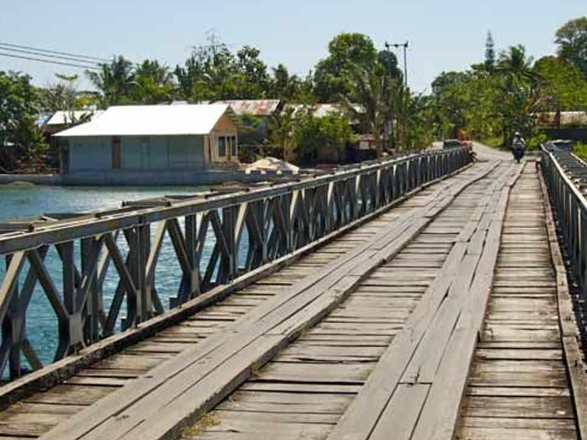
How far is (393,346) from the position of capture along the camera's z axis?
7704mm

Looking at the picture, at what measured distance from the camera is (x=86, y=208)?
171ft

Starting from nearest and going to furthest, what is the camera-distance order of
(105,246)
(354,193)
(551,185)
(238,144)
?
(105,246)
(354,193)
(551,185)
(238,144)

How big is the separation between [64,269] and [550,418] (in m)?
3.48

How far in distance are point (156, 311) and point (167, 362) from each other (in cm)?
255

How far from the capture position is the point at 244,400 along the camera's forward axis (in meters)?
6.45

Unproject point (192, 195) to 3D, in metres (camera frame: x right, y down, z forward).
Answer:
(-1.01, -0.24, 11.38)

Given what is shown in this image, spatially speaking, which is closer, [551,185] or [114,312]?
[114,312]

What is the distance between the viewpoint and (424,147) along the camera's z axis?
244 feet

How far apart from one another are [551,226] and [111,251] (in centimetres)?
1060

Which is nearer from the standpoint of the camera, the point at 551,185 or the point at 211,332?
the point at 211,332

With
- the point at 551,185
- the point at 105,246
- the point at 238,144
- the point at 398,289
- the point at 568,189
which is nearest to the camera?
the point at 105,246

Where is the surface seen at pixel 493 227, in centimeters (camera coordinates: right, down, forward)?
(297, 11, 1667)

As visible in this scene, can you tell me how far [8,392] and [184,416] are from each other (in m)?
1.13

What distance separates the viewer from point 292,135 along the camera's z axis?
70.6 meters

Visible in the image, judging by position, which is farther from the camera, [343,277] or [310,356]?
[343,277]

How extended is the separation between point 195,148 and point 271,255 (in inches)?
2176

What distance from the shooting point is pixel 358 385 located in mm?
6768

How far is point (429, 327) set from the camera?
8.37 meters

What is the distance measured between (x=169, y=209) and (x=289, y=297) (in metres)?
1.42

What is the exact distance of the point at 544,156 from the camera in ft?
113

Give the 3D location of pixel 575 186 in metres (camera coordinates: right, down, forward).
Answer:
(3.05, -0.37, 12.12)

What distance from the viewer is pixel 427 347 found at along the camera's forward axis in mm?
7606
